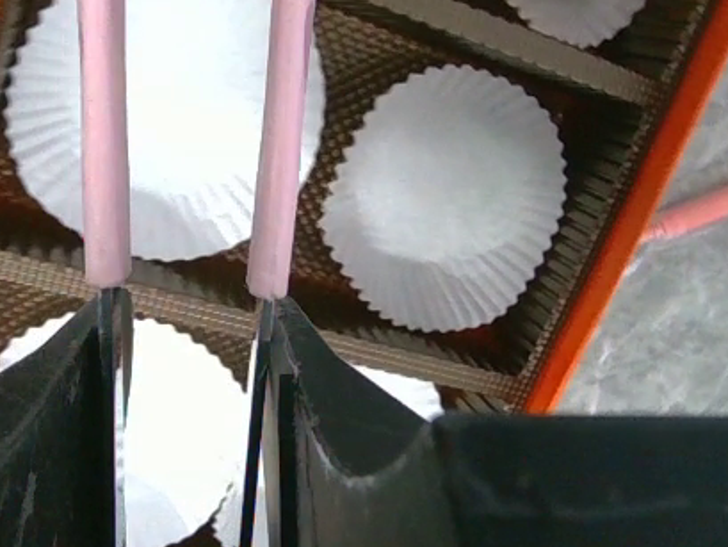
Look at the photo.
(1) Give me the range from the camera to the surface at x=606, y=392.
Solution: about 35.5 centimetres
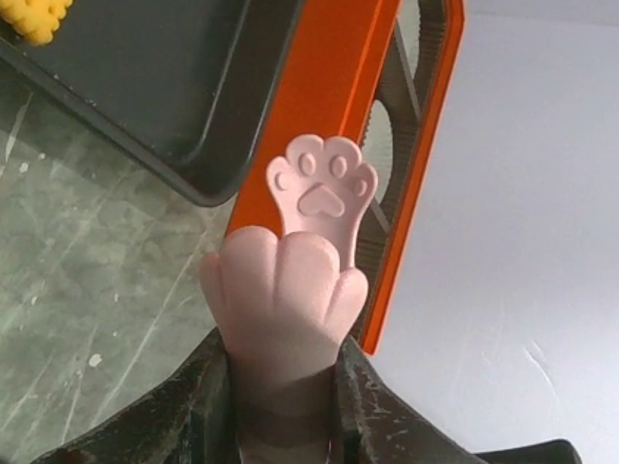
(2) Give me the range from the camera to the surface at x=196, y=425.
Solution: about 8.9 centimetres
